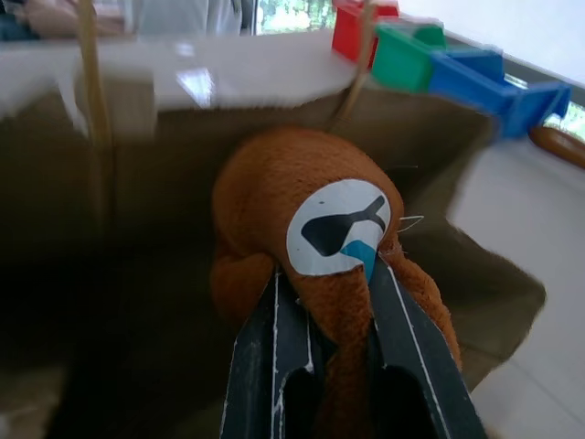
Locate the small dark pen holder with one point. I can't spot any small dark pen holder.
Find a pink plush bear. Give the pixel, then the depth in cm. There isn't a pink plush bear in this view.
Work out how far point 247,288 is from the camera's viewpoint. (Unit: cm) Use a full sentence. In camera coordinates, point 247,288 has a depth of 8.5 centimetres.
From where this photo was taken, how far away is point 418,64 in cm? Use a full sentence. Along the camera's viewing axis, point 418,64 is 53.1 centimetres out.
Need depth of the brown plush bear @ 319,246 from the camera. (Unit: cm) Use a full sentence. Seen from the camera, the brown plush bear @ 319,246 lies at a depth of 7.1 centimetres.
